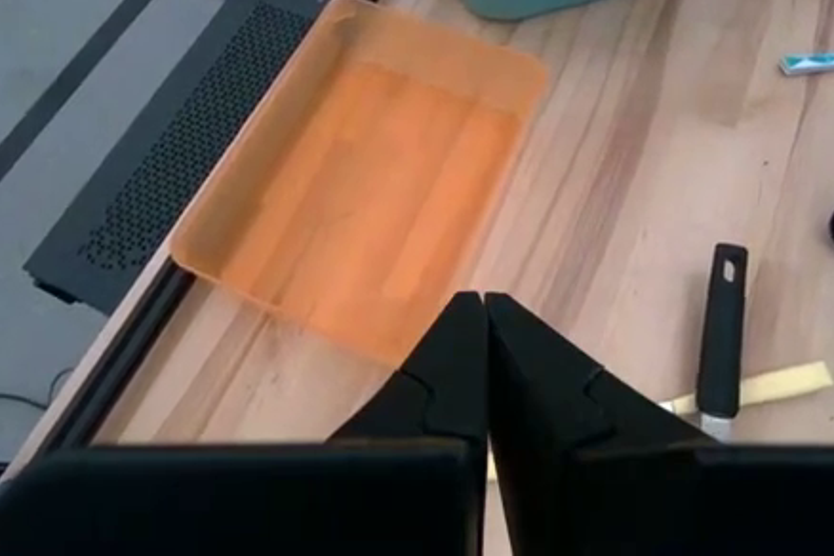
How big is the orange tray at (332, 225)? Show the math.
Real span ≈ 25.8 cm
Opposite edges: (286, 316), (431, 25)
Span in pixels = sqrt((431 - 286)^2 + (316 - 25)^2) = 325 px
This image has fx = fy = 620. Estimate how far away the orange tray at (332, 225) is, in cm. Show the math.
Distance = focal length * real span / span in pixels = 620 * 25.8 / 325 = 49.2 cm
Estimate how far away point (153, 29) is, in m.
1.671
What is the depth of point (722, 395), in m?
0.400
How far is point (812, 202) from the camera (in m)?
0.487
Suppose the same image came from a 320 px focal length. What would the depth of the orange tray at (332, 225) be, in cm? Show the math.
Distance = focal length * real span / span in pixels = 320 * 25.8 / 325 = 25.4 cm
